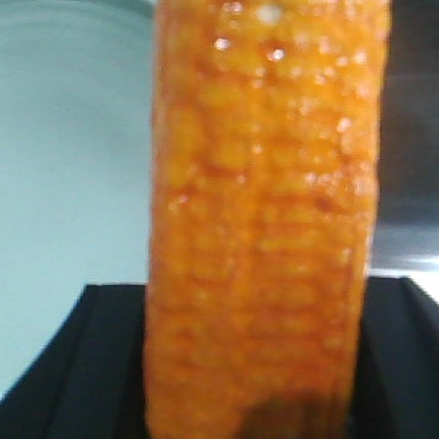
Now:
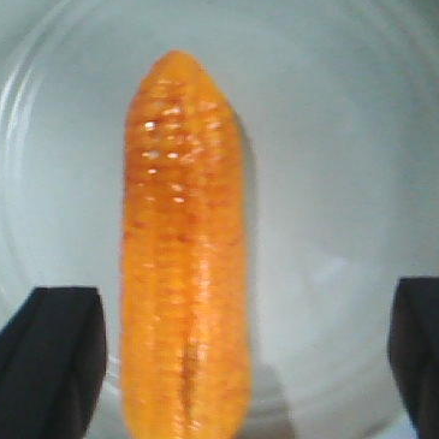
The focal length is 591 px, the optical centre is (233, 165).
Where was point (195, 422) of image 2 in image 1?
hidden
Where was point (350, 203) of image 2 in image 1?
hidden
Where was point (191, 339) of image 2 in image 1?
hidden
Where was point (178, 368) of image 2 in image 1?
hidden
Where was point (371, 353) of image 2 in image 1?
hidden
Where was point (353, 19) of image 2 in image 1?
hidden
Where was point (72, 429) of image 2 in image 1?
on the gripper
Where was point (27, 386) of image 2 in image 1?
on the gripper
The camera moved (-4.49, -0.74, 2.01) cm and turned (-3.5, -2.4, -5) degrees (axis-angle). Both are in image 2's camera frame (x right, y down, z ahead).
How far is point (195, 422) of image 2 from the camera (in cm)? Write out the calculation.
In image 1: hidden, so can't triangulate
Depth by eye ≈ 18.4 cm
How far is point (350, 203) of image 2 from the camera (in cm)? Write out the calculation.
In image 1: hidden, so can't triangulate
Depth by eye ≈ 19.9 cm
